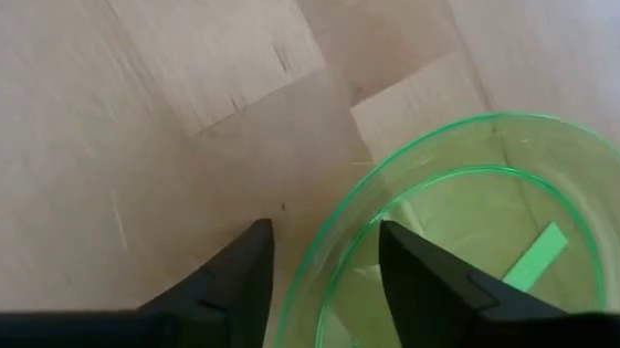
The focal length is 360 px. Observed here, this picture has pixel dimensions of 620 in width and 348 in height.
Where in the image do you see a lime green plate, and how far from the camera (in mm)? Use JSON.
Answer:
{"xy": [472, 235], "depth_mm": 128}

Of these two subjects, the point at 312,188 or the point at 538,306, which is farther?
the point at 312,188

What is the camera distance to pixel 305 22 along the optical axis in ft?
0.358

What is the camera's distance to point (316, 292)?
0.370 ft

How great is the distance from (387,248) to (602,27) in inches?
4.65

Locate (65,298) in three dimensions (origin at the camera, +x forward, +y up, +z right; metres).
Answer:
(0.098, -0.036, -0.070)

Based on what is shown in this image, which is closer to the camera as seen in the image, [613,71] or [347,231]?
[347,231]

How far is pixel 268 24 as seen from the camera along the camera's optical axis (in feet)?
0.349

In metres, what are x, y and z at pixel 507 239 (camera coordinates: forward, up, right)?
(0.132, -0.024, 0.071)

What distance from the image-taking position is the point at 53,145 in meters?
0.095

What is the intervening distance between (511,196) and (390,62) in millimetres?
65

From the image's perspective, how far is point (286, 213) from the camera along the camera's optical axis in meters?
0.112

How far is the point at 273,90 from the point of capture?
0.355 ft

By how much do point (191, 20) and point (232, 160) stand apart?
0.042 metres

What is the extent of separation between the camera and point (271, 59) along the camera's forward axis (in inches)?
4.23

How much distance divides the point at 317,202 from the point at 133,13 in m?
0.076

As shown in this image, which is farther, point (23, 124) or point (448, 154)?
point (448, 154)

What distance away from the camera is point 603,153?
0.140 meters
